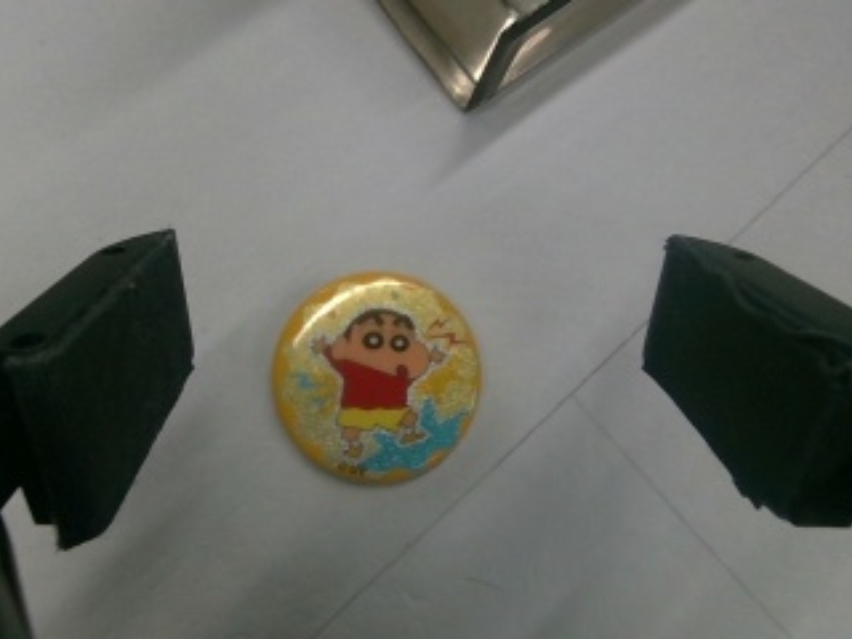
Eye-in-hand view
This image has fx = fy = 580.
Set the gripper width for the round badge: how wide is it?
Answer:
4.2 centimeters.
